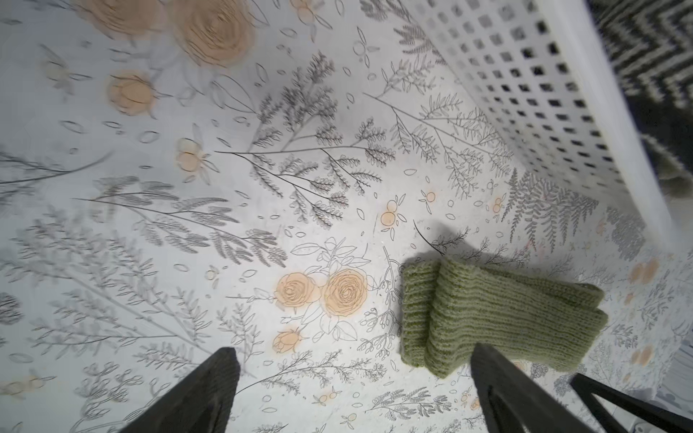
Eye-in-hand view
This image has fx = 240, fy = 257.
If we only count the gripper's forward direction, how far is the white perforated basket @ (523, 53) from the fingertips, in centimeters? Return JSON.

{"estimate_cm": 7.6}

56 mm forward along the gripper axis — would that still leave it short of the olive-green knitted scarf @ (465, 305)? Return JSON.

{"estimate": true}

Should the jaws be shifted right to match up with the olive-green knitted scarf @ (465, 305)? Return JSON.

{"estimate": true}

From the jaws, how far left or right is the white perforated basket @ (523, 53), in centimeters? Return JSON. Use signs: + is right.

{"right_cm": 8.3}

